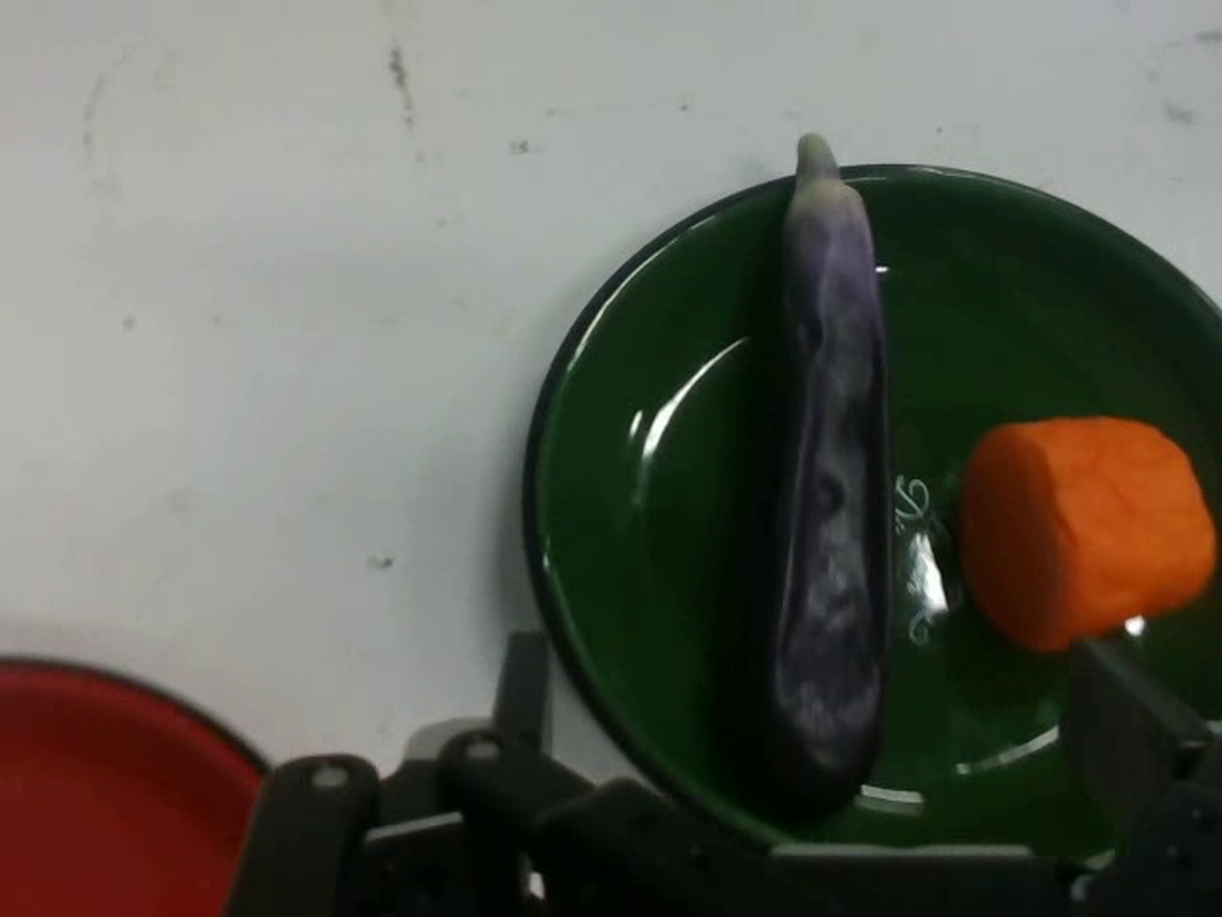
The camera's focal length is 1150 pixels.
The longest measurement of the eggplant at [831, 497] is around 18.0 cm.
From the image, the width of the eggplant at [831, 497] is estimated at 2.8 cm.
